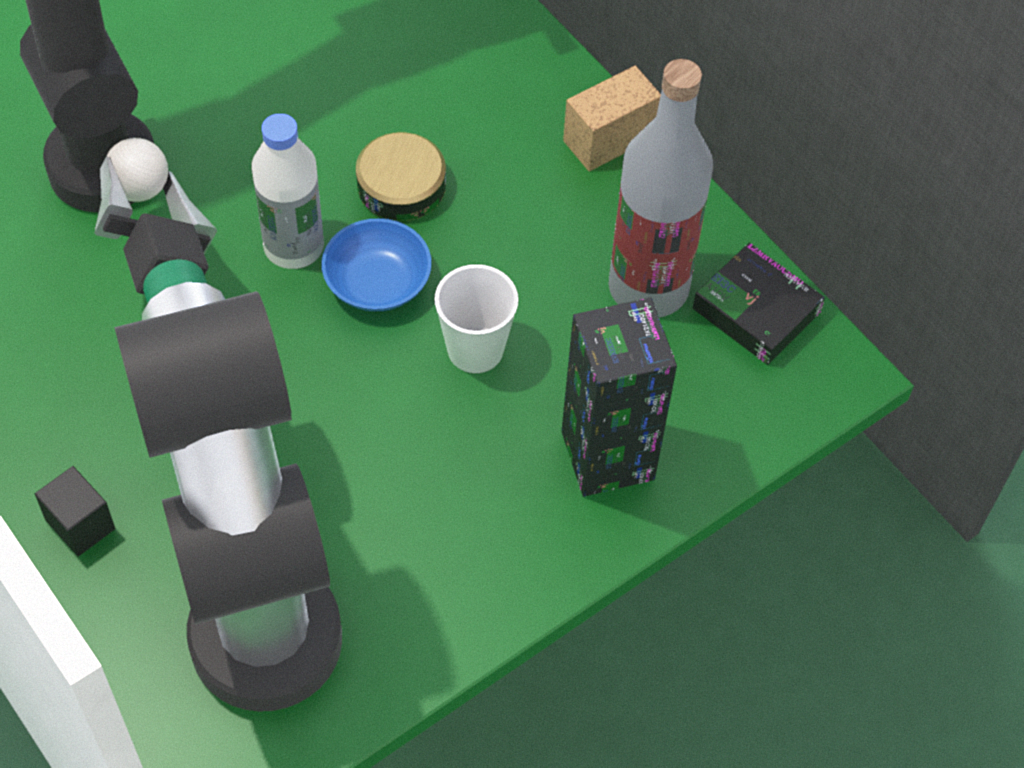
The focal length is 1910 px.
How wide is the box at <758, 303>, so I know how far to open the claw?
Answer: 9 cm.
the bottle at <287, 195>, width
Answer: 6 cm.
So how far away from us is the bottle at <287, 195> in this picture?
Answer: 168 cm.
